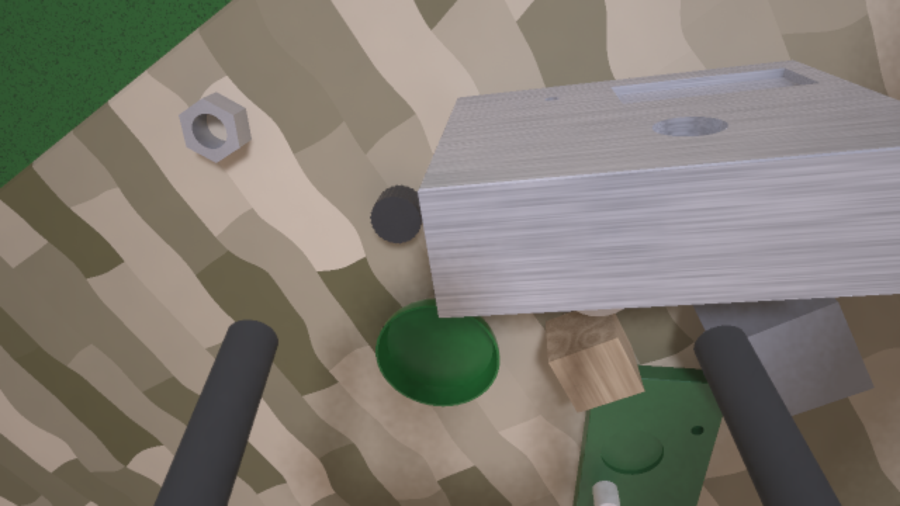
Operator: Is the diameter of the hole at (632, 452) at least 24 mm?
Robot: yes
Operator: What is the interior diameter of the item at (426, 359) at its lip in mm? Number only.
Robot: 64
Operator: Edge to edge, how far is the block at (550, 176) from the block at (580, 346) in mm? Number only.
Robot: 67
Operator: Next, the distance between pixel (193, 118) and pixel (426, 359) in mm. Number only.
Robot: 168
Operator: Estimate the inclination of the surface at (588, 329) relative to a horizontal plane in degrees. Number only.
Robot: 90
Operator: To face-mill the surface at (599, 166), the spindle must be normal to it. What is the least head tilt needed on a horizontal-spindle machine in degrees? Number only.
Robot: 1
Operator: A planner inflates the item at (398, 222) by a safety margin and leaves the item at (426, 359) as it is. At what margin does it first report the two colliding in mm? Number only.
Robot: 36
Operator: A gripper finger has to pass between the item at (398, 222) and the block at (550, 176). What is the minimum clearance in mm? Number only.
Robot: 23
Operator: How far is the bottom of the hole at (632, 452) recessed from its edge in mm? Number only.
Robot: 3
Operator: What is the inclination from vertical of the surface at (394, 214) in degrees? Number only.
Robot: 90
